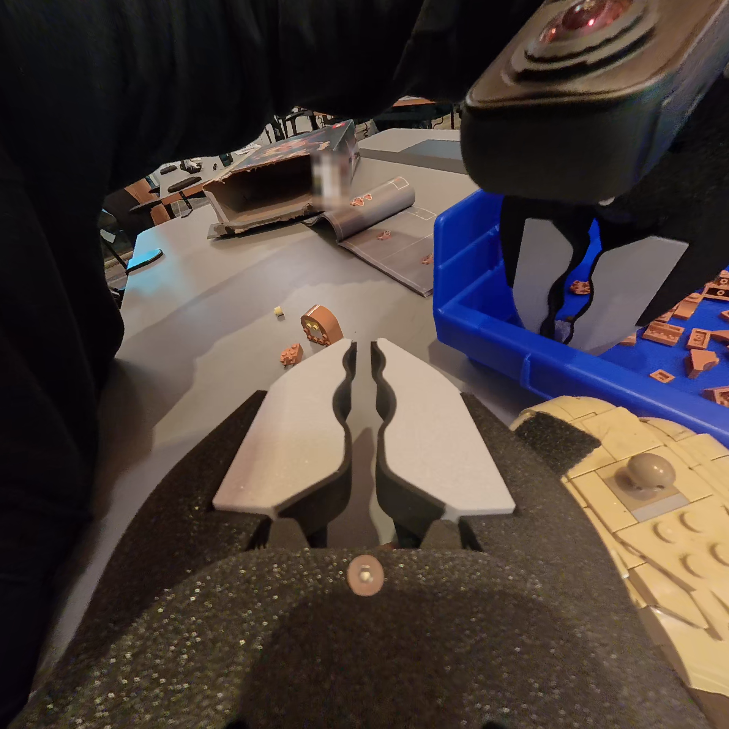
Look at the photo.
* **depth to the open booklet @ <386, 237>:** 39.1 cm
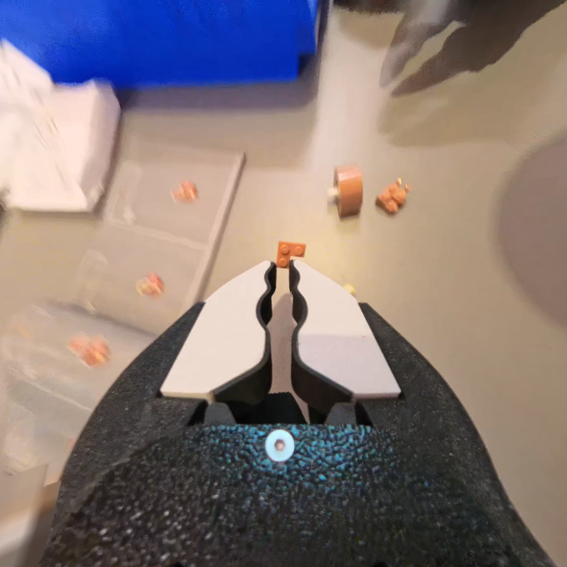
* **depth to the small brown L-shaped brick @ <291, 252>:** 13.9 cm
